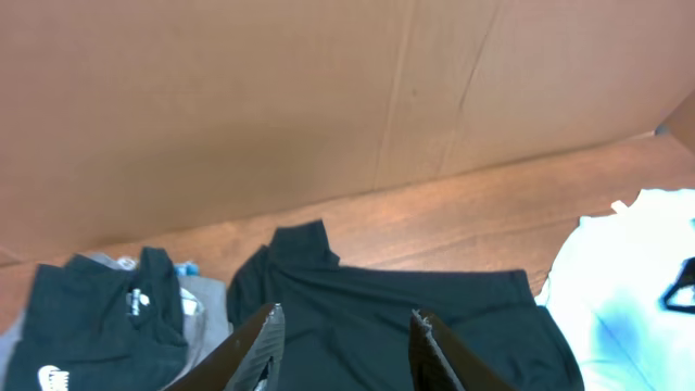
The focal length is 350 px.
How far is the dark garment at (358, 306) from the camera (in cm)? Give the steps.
Real size ≈ 54.0 cm
Edge pixels: (227, 306), (536, 306)
Size in the image = 536 − 227 = 309 px
Distance = focal length × real size / size in the image = 350 × 54.0 / 309 = 61.2 cm
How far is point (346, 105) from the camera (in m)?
0.55
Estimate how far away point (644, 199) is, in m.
0.78
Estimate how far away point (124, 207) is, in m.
0.59
